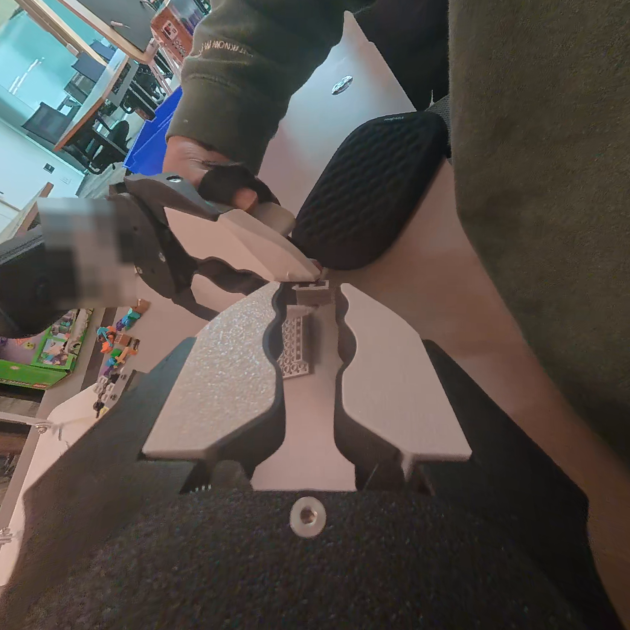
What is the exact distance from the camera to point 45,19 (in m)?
3.650

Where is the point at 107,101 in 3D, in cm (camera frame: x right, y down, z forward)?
(-182.8, -187.3, 260.7)

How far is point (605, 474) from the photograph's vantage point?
0.149 metres

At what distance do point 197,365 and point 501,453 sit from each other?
0.246ft

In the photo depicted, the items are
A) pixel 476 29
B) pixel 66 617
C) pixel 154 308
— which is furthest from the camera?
pixel 154 308

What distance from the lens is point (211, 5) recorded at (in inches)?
8.55

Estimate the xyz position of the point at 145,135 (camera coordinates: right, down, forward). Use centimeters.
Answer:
(-38.1, -40.5, 67.0)

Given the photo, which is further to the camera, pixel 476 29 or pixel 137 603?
pixel 476 29

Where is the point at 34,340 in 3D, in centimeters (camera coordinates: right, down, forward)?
(-47.7, 4.3, 51.3)

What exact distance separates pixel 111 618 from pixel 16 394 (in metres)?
2.286

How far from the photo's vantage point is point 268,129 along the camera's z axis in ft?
0.803

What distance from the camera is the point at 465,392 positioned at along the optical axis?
0.078 meters

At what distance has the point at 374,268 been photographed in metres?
0.276

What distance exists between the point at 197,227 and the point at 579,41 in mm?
176

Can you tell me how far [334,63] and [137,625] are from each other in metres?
0.639

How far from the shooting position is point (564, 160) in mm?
134

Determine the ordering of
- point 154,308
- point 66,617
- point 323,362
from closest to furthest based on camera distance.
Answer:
point 66,617 → point 323,362 → point 154,308

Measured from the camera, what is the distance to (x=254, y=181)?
0.181 meters

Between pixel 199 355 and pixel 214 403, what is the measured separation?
0.061 feet

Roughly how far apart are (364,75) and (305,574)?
53.7cm

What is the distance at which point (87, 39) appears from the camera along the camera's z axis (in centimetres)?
395.6
